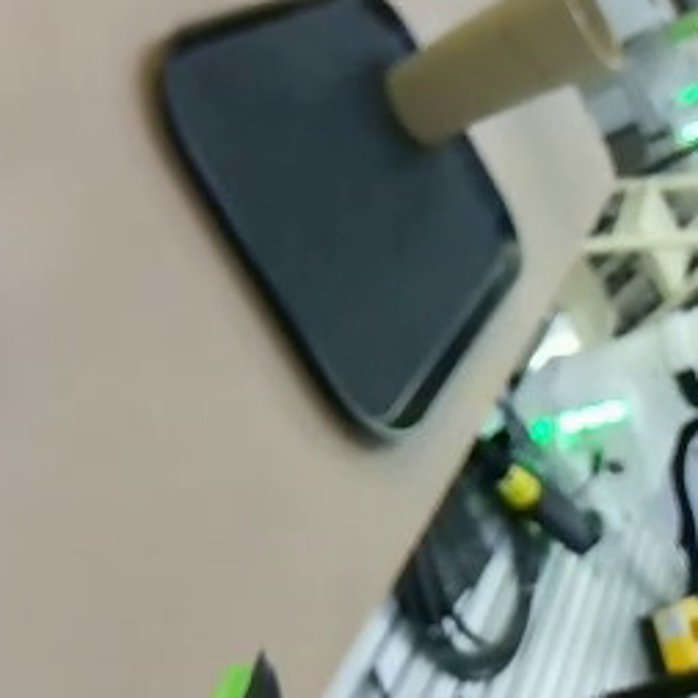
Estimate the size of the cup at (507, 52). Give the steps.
Physical size ≈ 16.7 cm
Opposite edges: (392, 107), (599, 10)
Size in the image = √((599 - 392)² + (107 - 10)²) = 229 px
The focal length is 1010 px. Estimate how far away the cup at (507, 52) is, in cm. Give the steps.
Distance from the camera = focal length · physical size / size in the image = 1010 · 16.7 / 229 = 73.7 cm
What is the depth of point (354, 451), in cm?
54.7
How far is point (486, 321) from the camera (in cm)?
71.7
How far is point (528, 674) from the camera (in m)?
0.898
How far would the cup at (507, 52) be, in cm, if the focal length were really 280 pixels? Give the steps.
Distance from the camera = focal length · physical size / size in the image = 280 · 16.7 / 229 = 20.4 cm
